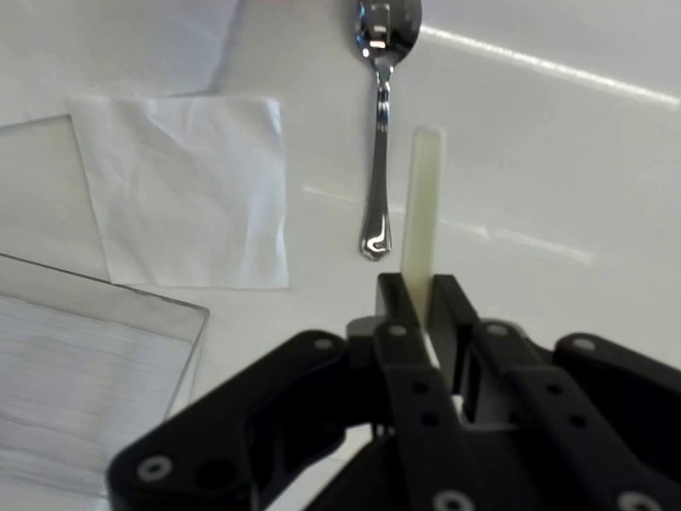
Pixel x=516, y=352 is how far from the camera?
12.0 centimeters
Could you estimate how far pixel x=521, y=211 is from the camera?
32.8 centimeters
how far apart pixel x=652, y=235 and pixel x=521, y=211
8.5 centimeters
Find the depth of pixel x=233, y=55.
28.4 centimeters
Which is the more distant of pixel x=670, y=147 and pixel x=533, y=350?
Pixel x=670, y=147
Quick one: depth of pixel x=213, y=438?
8.9 centimeters
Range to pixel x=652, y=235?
33.5 centimeters
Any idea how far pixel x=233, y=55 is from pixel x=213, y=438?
24.4 centimeters
